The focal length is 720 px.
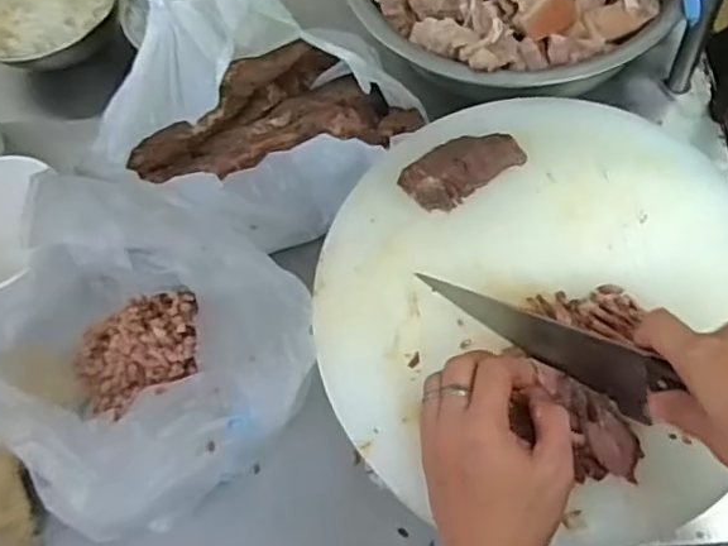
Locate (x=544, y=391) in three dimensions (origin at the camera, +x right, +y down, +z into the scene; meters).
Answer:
(0.127, 0.080, 0.503)

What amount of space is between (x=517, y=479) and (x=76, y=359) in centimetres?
41.6

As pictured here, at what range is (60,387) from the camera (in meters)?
0.675

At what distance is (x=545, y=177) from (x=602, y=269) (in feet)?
0.299

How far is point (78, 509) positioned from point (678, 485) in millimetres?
405

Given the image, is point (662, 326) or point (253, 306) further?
point (253, 306)

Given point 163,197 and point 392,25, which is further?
point 392,25

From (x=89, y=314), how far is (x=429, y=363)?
32.2 cm

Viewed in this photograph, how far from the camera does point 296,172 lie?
0.674 metres

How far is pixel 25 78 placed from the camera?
34.45 inches

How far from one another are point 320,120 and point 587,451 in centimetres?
41.4

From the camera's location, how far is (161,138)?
0.738 meters

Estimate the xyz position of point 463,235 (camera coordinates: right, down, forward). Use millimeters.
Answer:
(83, -32, 581)

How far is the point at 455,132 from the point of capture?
0.628 meters

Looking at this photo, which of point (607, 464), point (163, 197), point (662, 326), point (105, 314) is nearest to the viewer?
point (662, 326)

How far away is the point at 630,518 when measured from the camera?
1.575 ft

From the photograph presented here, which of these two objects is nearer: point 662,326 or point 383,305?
point 662,326

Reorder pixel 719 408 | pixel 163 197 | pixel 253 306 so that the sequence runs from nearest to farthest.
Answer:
pixel 719 408 → pixel 253 306 → pixel 163 197

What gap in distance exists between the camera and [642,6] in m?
0.631

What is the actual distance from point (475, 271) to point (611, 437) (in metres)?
0.159

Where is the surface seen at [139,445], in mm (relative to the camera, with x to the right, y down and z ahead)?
(-152, 116, 554)

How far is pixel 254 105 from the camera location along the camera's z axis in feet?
2.529

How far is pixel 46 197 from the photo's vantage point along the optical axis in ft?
1.866
